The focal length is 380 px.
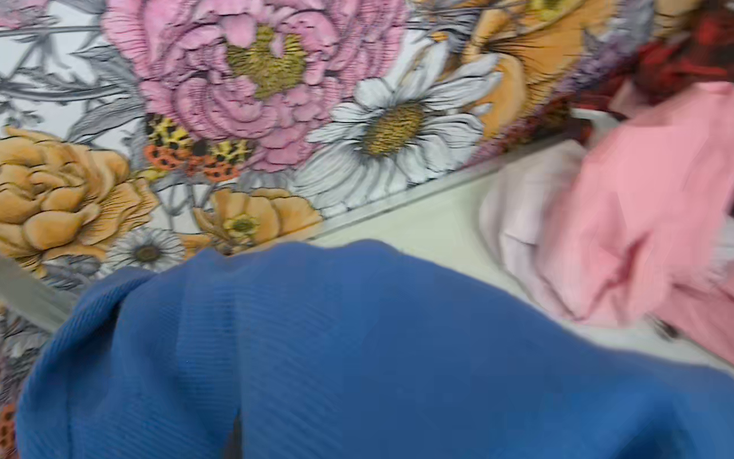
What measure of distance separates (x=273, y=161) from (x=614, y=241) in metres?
0.429

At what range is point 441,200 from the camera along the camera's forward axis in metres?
0.680

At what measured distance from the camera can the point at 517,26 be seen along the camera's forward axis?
0.542 metres

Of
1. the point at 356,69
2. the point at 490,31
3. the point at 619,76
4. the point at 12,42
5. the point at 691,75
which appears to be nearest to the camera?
the point at 12,42

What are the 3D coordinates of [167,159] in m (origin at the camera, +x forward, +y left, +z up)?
(0.488, 0.278, 0.091)

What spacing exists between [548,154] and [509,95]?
0.119m

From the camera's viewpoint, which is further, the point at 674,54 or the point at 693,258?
the point at 674,54

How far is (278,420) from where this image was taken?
2.78 inches

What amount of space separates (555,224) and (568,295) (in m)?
0.084

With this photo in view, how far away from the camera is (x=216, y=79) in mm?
433

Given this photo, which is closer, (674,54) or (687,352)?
(687,352)

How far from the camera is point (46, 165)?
0.426 meters

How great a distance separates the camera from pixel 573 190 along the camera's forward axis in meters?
0.482

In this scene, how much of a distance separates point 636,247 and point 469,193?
0.232m

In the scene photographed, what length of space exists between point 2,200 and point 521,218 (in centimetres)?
69.2

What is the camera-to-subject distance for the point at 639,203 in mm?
470

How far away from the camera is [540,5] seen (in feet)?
1.743

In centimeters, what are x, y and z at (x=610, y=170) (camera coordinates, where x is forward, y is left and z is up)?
(46.1, -24.9, 6.2)

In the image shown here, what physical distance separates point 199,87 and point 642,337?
603 millimetres

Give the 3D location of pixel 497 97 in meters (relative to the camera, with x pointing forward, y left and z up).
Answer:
(0.627, -0.192, 0.192)

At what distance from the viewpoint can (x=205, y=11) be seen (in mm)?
375

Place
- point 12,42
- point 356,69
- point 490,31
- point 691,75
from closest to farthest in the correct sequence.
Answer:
1. point 12,42
2. point 356,69
3. point 490,31
4. point 691,75
